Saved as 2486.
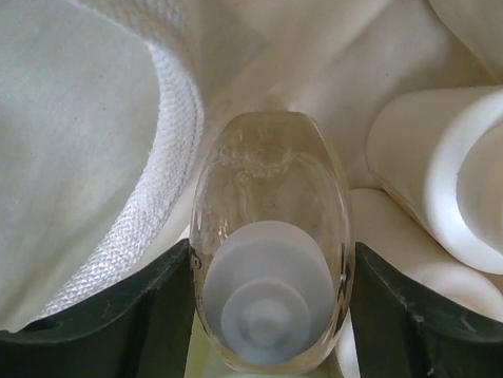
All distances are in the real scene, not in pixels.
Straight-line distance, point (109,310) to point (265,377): 9.6 cm.
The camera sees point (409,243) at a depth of 16.5 cm.
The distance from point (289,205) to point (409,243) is 7.1 cm.
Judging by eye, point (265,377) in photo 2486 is 16.2 cm from the camera.
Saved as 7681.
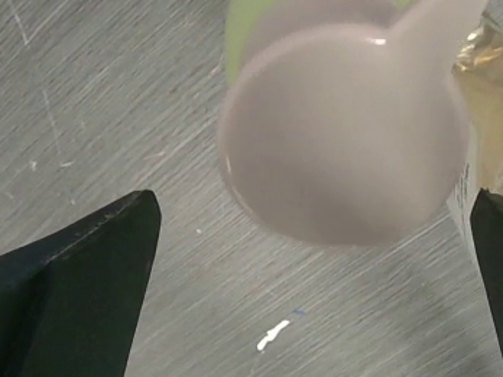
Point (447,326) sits 36.7 cm from the camera.
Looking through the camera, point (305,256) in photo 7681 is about 34.3 cm away.
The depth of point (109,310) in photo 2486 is 8.7 cm.
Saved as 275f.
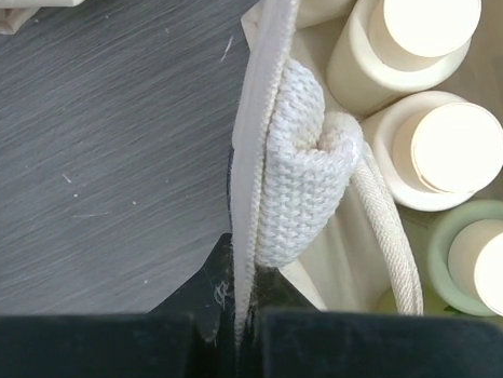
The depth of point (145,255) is 38.4 cm.
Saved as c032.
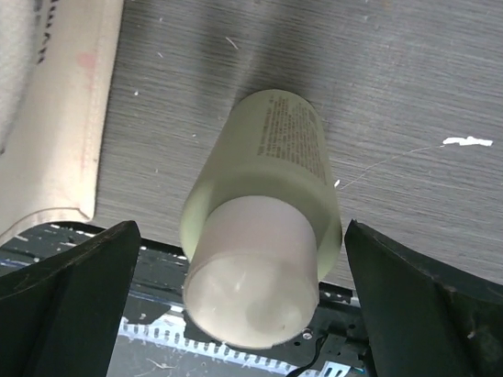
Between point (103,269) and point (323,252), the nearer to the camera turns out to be point (103,269).
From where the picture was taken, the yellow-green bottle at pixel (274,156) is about 14.2 cm away.
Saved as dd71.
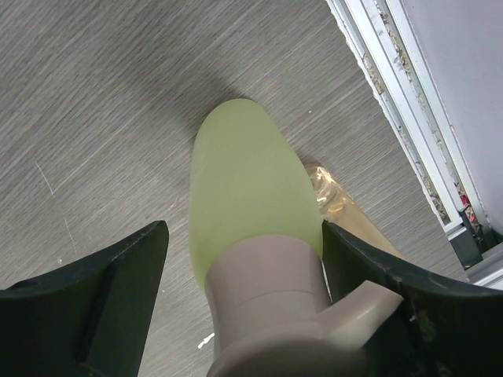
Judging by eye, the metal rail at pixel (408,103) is 27.1 cm from the camera.
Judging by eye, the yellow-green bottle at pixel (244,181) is 13.0 cm from the camera.
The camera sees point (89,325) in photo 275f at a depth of 3.4 cm.
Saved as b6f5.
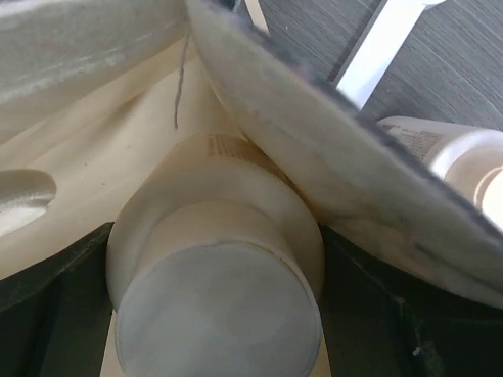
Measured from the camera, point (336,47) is 34.6 cm away.
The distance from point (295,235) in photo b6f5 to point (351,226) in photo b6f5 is 2.1 cm.
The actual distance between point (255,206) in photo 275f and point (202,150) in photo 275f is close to 28.9 cm.
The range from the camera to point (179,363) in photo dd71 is 36.3 cm.
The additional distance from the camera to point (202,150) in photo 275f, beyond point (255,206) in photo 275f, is 28.3 cm.
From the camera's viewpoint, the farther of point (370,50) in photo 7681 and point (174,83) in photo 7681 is point (174,83) in photo 7681.
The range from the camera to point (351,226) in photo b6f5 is 12.5 cm.
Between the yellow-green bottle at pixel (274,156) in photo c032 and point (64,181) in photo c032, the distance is 21.2 cm.
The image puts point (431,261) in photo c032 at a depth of 10.1 cm.
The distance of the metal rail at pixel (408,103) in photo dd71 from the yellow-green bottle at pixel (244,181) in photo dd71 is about 21.4 cm.
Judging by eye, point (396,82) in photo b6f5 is 35.9 cm from the camera.
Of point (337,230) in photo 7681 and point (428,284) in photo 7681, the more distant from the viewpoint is point (428,284) in photo 7681.
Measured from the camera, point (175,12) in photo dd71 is 19.1 cm away.
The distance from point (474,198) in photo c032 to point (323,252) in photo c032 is 18.3 cm.
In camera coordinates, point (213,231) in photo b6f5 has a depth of 8.9 cm.
